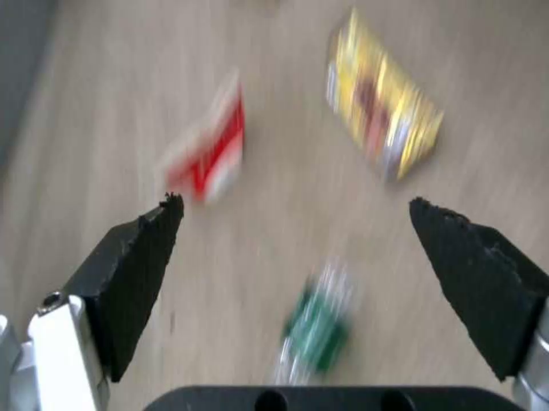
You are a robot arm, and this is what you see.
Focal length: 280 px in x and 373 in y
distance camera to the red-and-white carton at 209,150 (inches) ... 17.4
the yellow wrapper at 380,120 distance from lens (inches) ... 14.0
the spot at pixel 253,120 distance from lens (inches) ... 17.4
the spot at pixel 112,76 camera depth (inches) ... 24.8
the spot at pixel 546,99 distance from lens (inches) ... 11.7
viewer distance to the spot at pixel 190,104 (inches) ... 20.0
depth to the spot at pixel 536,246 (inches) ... 10.6
